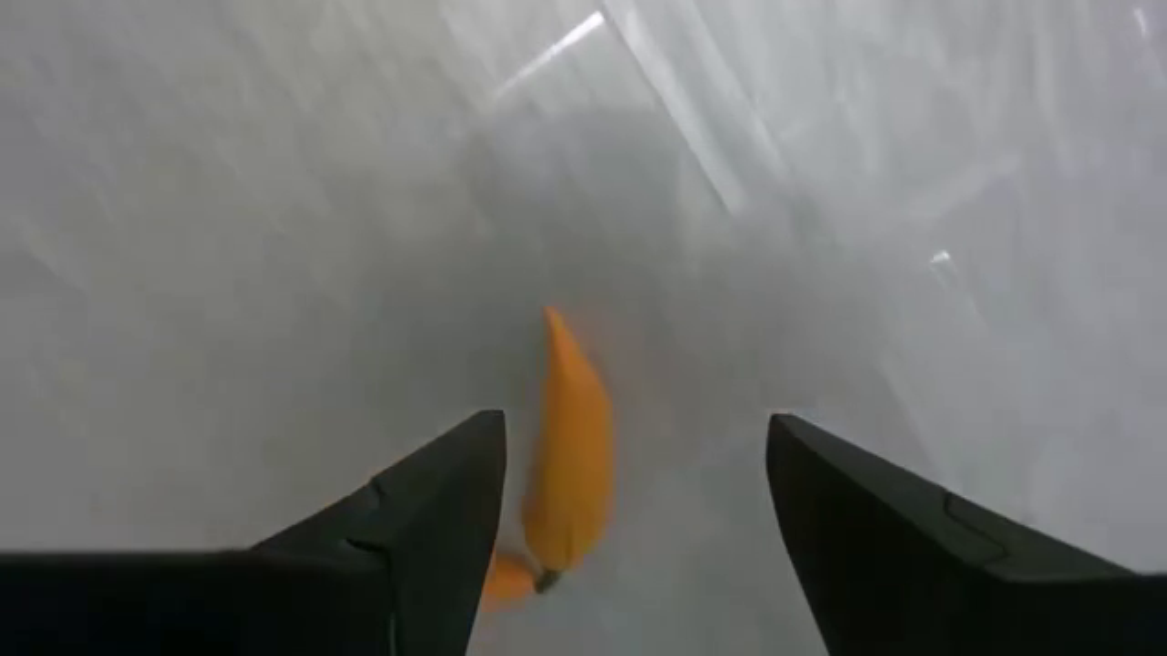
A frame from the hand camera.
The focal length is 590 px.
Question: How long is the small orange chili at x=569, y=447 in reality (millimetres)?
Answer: roughly 47 millimetres

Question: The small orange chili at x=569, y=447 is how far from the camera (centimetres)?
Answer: roughly 12 centimetres

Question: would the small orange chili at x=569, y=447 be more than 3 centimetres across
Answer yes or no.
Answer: no

